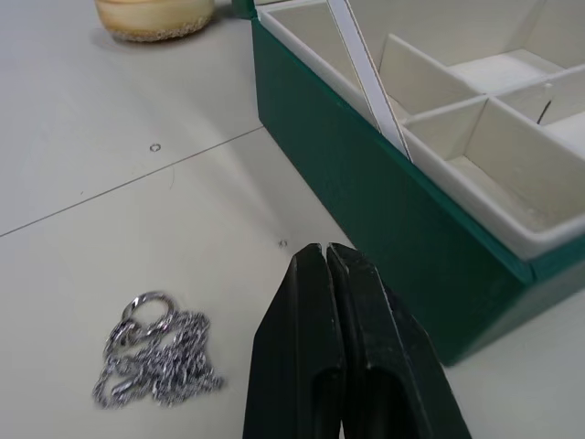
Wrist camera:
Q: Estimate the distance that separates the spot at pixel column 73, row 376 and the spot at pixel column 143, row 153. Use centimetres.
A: 12.2 centimetres
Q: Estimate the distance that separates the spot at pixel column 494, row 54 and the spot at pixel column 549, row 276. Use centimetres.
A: 25.6 centimetres
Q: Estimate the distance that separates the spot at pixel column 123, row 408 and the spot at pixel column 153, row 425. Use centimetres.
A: 1.2 centimetres
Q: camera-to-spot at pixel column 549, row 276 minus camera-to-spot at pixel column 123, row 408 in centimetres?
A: -3.1 centimetres
